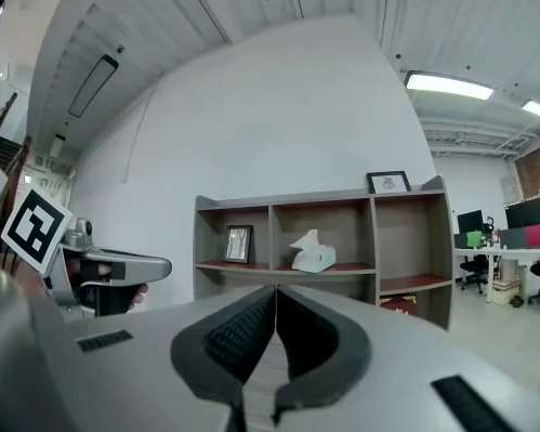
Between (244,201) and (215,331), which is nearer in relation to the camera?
(215,331)

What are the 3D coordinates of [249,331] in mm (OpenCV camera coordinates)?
(-11, 61, 77)

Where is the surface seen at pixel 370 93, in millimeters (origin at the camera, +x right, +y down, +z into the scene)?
(471, -576, 575)

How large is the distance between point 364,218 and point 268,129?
0.57 meters

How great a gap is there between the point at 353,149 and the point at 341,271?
465 millimetres

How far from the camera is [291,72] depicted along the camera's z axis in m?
0.73

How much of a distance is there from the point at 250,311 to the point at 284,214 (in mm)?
556

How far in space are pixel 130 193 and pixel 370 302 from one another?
62.00 inches

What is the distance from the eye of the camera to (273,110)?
72.4 centimetres

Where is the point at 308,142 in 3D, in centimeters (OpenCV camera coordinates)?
(16.4, -31.2, 64.1)

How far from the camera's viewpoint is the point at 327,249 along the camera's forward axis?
0.48 meters

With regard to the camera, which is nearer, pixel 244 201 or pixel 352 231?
pixel 352 231

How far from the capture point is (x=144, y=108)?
1259mm

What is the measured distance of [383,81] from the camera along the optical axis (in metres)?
0.56

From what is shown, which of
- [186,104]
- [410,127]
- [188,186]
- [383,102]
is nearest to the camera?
[410,127]

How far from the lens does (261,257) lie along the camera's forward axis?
63.9cm

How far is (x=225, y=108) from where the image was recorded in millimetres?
836

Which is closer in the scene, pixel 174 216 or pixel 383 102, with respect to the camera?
pixel 383 102

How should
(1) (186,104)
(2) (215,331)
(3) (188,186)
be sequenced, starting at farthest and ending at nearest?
(1) (186,104), (3) (188,186), (2) (215,331)

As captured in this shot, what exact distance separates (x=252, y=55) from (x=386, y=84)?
0.92m

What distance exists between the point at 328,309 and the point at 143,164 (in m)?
1.45

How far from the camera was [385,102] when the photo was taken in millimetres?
547

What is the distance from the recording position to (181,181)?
0.85 m
